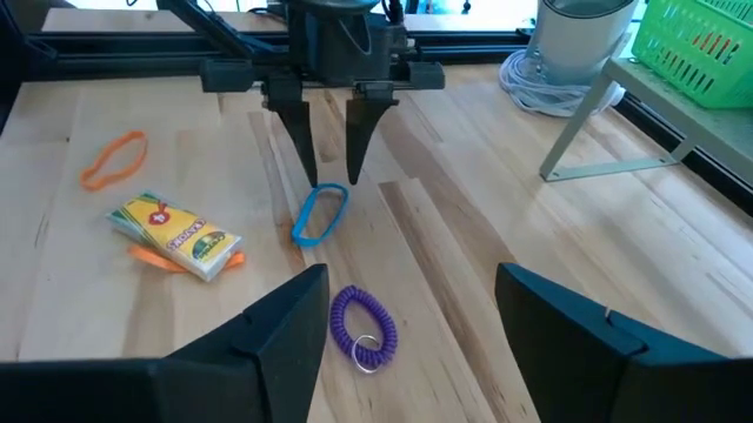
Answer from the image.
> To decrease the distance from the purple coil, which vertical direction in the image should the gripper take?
down
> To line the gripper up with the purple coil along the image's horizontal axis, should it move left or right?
left
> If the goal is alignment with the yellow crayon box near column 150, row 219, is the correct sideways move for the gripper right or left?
left
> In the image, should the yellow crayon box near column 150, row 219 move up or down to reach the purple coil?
down
